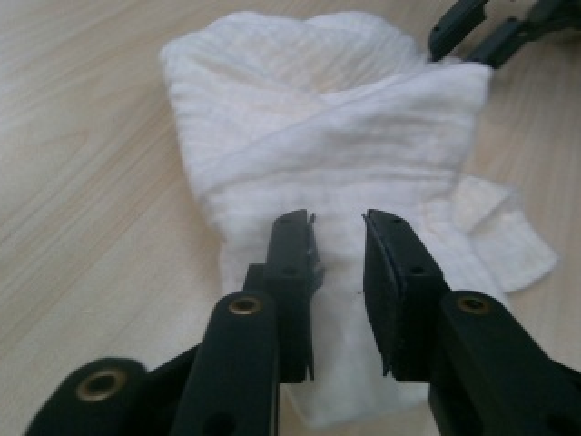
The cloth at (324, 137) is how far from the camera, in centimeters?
approximately 15.2 cm
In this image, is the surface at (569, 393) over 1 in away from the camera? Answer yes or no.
yes
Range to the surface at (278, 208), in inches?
approximately 5.5 in
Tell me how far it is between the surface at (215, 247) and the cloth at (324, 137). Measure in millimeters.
approximately 60 mm
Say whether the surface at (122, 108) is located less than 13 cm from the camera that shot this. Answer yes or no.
no
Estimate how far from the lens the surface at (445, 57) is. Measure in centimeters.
approximately 24.6 cm
